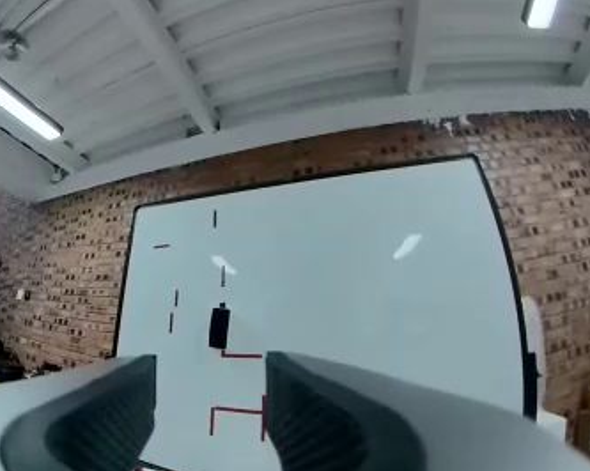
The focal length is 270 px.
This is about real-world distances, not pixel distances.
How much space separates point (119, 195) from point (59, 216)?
806 millimetres

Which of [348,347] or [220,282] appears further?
[220,282]

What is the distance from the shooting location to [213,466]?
0.575m

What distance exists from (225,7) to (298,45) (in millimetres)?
527

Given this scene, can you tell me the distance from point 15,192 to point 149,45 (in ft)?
7.678

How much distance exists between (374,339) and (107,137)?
8.425ft

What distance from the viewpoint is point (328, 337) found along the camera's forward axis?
0.681 m

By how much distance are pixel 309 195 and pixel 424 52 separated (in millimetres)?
1486

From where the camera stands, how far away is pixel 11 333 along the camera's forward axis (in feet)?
4.931

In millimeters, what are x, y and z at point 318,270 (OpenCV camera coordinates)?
(63, 93, 744)

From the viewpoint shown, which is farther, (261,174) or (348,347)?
(261,174)

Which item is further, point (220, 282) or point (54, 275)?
point (54, 275)

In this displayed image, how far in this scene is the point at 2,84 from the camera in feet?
2.695

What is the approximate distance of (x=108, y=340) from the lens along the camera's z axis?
143.0 cm

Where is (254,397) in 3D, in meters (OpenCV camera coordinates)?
(-0.084, 0.422, 0.640)

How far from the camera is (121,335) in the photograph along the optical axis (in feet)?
2.381

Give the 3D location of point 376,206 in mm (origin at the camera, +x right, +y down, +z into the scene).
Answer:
(234, -81, 788)

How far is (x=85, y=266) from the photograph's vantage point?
1649 millimetres

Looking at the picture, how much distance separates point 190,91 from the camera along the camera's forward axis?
1.565 m

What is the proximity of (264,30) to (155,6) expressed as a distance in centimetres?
69.1

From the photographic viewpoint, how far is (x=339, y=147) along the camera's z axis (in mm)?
1715
